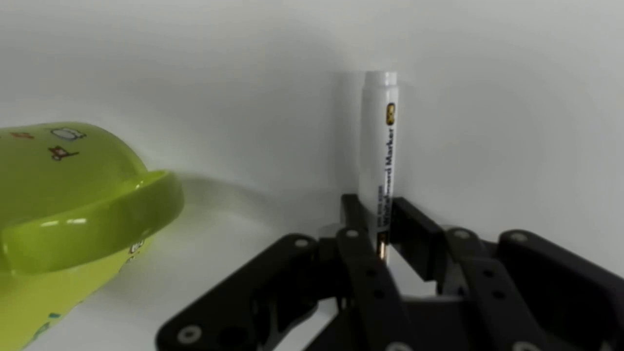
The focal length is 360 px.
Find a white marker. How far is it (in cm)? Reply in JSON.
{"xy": [380, 91], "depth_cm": 14.3}
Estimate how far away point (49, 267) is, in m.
0.109
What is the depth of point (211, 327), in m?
0.085
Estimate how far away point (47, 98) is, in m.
0.182
